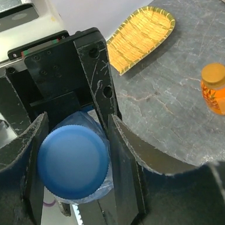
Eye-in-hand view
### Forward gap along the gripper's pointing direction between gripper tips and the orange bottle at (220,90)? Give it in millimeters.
About 165 mm.

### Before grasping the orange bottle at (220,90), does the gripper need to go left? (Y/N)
N.

